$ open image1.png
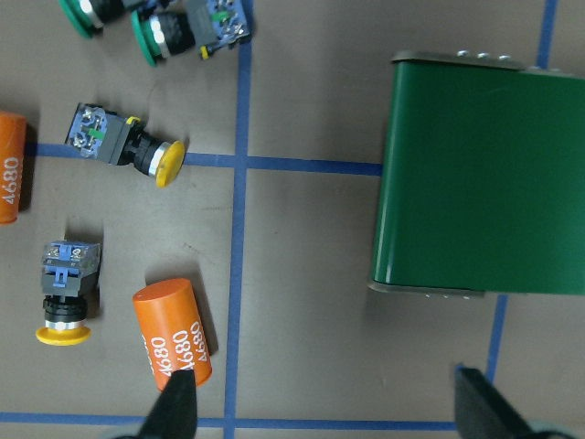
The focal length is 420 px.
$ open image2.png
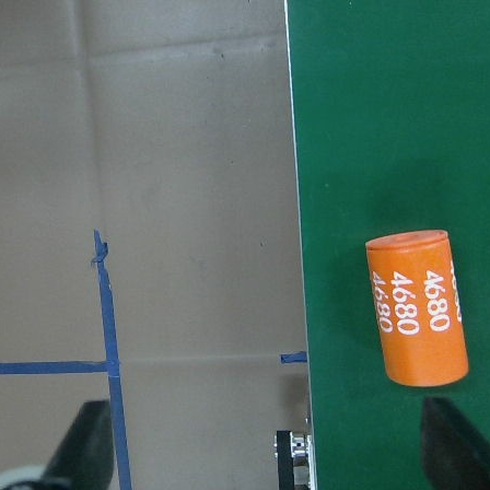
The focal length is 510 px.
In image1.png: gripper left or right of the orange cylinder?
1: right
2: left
1

